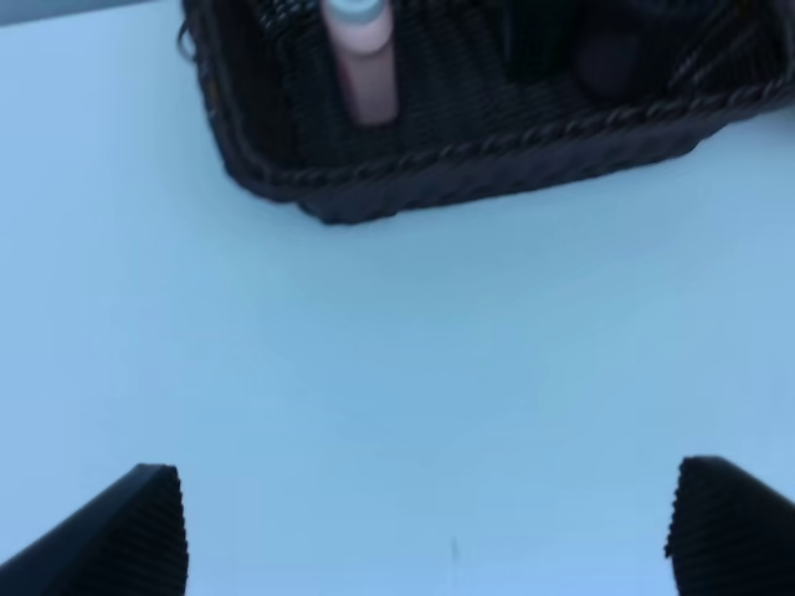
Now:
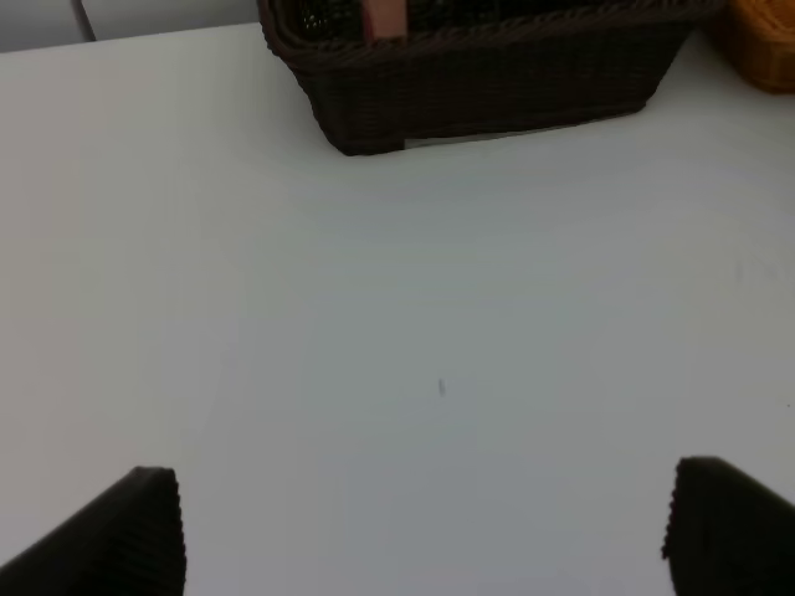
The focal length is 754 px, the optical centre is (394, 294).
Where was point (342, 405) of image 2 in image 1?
out of view
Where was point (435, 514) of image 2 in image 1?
out of view
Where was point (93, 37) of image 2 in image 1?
out of view
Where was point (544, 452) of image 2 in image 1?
out of view
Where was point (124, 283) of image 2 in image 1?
[56, 469]
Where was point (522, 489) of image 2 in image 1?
out of view
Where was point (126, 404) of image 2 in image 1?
out of view
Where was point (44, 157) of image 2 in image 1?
out of view
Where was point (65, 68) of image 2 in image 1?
out of view
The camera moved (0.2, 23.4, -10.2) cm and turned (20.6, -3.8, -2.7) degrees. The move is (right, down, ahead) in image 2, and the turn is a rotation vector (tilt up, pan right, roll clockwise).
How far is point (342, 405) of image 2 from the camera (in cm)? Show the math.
Match in image 1: out of view, so can't triangulate
Depth by eye ≈ 40.6 cm
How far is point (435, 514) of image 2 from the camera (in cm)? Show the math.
Match in image 1: out of view, so can't triangulate
Depth by eye ≈ 36.8 cm
